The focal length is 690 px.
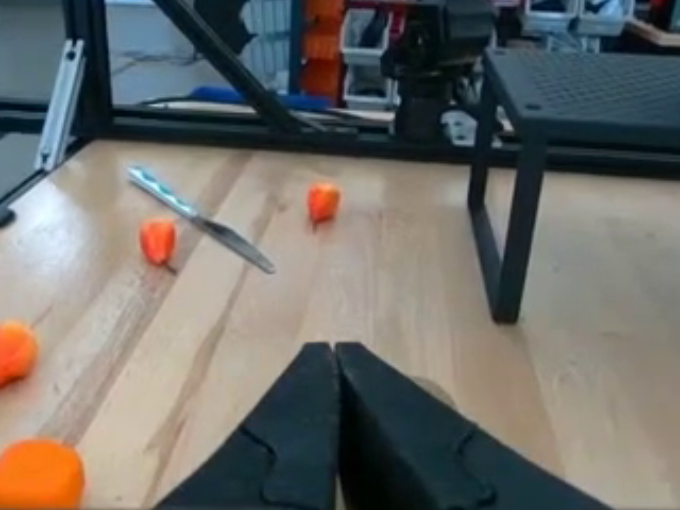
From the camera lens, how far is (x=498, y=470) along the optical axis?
6.7 cm

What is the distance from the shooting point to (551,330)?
458 millimetres

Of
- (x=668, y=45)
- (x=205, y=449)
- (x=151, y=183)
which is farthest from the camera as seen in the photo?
(x=668, y=45)

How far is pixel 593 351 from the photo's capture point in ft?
1.442

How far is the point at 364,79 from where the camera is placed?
233.5 cm

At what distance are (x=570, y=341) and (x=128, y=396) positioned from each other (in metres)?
0.272

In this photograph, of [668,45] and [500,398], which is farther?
[668,45]

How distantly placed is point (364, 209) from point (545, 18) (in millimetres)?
1706

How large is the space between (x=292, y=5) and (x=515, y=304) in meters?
2.283

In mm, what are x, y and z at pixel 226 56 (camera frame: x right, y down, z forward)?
(-119, -206, 704)

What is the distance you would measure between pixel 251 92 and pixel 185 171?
0.116 m

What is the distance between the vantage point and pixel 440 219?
60.5cm

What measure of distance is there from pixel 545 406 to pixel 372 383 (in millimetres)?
323

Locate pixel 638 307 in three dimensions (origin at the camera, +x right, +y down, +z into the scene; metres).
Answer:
(0.201, 0.035, 0.491)

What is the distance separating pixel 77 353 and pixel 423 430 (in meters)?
0.362

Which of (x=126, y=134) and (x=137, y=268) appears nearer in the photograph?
(x=137, y=268)

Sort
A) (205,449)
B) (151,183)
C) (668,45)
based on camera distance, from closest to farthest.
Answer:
(205,449)
(151,183)
(668,45)

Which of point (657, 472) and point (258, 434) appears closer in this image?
point (258, 434)

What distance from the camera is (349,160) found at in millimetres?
729

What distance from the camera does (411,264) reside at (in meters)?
0.528

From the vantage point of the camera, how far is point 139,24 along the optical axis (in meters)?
3.896

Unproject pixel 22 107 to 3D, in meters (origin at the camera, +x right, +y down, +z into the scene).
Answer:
(-0.375, -0.174, 0.771)

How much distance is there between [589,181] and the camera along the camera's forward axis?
0.715 meters
